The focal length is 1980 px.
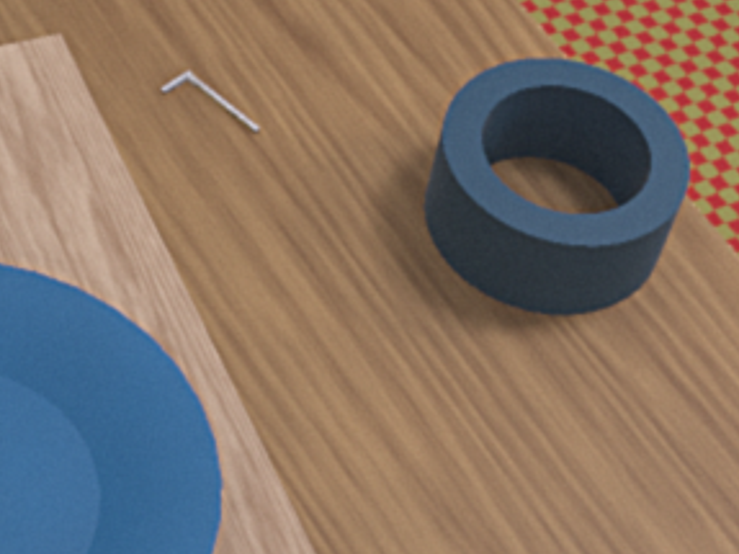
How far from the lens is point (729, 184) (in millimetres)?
1967

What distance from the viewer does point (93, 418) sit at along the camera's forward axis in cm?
79.2

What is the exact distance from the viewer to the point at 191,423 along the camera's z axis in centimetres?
78.8

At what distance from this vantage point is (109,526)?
0.763 metres

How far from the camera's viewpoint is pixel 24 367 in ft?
2.637

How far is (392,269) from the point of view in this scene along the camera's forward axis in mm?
875
